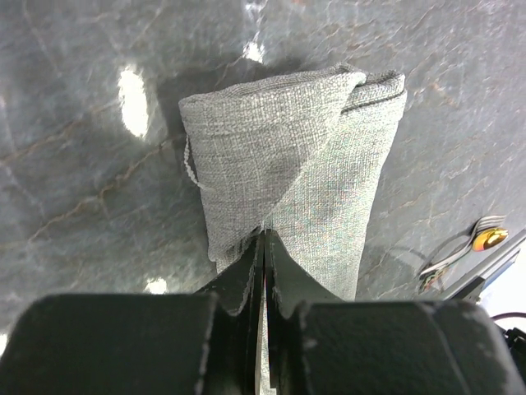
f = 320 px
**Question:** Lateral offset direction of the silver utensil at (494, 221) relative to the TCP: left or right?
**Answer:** right

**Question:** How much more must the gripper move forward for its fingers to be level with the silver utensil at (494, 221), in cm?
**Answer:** about 16.5 cm

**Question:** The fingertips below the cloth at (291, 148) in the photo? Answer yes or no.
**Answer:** yes

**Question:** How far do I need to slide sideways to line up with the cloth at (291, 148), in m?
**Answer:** 0.010 m to the right

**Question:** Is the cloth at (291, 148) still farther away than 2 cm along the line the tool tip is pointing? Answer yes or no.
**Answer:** no

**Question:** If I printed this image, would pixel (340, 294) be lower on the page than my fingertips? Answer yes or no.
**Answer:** yes

